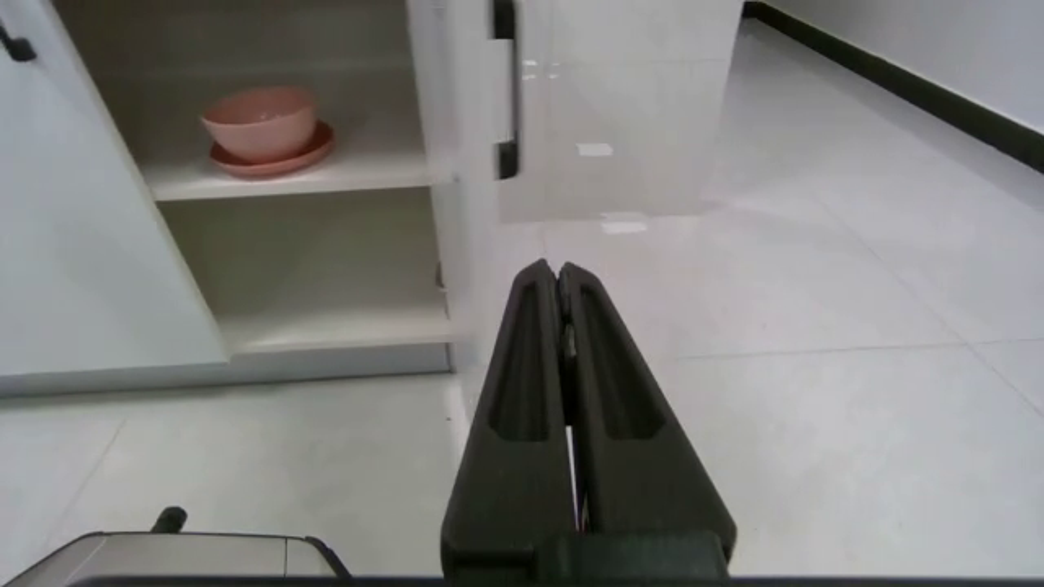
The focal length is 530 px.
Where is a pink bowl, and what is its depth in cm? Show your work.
Location: (245, 131)
Endpoints: (210, 130), (315, 120)
Span in pixels = √((315 - 210)² + (130 - 120)²) = 105 px
Physical span ≈ 12.9 cm
Depth = focal length × physical span / span in pixels = 530 × 12.9 / 105 = 65.1 cm
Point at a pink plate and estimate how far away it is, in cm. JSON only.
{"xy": [248, 170], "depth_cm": 69.2}
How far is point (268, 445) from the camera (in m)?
0.85
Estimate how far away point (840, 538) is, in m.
0.73
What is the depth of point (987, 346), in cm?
99.1
